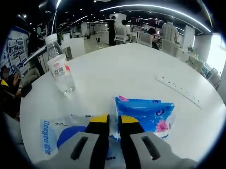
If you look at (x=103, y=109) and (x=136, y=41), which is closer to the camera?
(x=103, y=109)

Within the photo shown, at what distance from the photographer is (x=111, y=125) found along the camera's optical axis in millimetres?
140

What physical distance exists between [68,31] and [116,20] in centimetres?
372.6

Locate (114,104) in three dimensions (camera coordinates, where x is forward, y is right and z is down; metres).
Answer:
(0.184, 0.000, 0.054)

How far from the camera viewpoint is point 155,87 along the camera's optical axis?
0.232 m

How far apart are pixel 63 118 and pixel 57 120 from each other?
0.020 metres

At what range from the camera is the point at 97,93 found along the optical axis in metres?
0.212

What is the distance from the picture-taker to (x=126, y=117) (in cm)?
9.6

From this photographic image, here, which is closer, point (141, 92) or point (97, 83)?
point (141, 92)

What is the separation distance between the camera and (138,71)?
302 mm

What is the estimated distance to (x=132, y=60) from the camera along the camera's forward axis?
0.388m

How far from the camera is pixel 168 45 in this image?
1.183m

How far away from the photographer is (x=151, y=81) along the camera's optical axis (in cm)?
25.6

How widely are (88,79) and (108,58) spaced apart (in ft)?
0.654

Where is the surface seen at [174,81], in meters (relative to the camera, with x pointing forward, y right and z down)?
(0.262, 0.275, -0.009)

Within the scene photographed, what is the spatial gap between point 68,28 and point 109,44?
3630 millimetres

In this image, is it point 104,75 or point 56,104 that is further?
point 104,75
